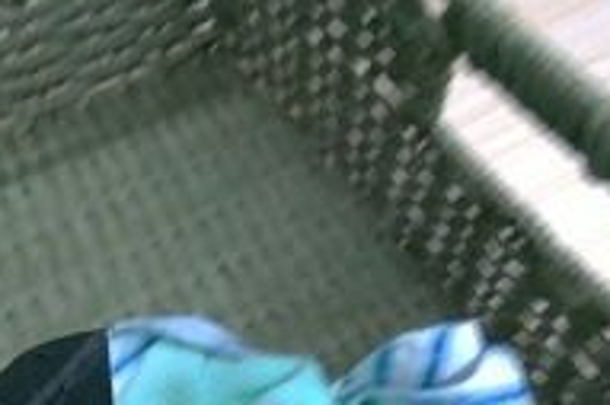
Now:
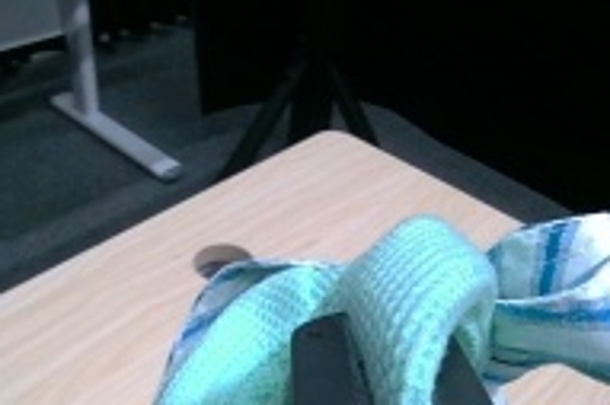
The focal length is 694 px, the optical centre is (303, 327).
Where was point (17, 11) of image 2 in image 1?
out of view
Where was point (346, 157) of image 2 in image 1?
out of view
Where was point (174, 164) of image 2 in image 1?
out of view
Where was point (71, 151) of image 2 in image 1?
out of view
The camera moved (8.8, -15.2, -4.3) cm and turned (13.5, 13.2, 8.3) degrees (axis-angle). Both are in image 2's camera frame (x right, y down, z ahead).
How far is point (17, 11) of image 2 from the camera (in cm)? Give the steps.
In image 1: out of view, so can't triangulate
Depth ~ 166.3 cm
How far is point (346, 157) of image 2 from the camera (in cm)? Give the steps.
In image 1: out of view, so can't triangulate
Depth ~ 70.5 cm
